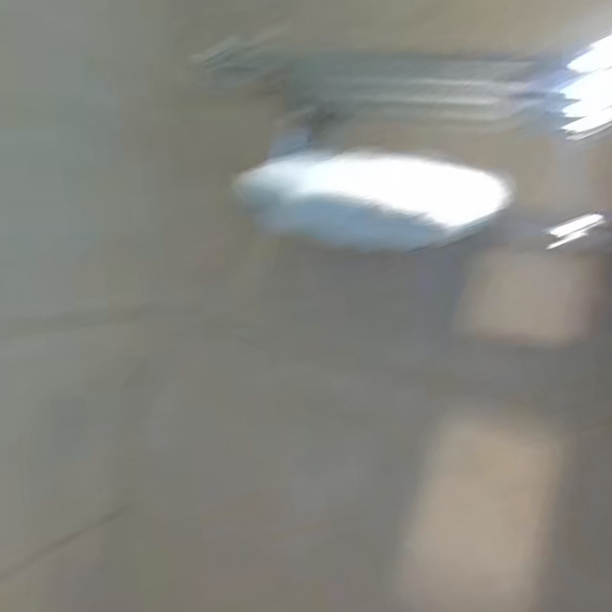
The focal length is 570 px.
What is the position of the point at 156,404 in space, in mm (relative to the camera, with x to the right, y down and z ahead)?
(-276, 182, 1046)

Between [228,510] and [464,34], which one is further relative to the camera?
[228,510]

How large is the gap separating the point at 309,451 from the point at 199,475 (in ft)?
0.693

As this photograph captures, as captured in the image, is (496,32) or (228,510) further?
(228,510)

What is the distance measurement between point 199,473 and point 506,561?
1.787ft

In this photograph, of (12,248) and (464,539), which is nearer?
(12,248)

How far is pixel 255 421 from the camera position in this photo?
109.0cm

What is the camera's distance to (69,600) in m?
0.920

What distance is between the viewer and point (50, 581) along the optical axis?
2.969ft

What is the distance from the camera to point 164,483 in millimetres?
1039

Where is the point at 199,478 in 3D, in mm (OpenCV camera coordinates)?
(-198, 319, 1050)

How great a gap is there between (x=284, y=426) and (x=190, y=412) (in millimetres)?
178

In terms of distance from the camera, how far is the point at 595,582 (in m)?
0.746

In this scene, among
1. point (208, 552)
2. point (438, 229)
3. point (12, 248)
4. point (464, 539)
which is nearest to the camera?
point (438, 229)

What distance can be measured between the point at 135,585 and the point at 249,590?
20.0 centimetres

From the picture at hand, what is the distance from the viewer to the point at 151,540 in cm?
98.8

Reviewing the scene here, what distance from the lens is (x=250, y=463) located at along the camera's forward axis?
3.509 feet

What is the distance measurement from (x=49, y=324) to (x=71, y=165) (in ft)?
0.871

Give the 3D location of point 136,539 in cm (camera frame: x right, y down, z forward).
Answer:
(-29.3, 40.3, 97.8)

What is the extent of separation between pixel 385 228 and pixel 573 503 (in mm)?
540

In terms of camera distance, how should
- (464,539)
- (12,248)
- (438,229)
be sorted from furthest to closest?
(464,539) → (12,248) → (438,229)

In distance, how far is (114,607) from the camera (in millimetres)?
946

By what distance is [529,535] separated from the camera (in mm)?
801
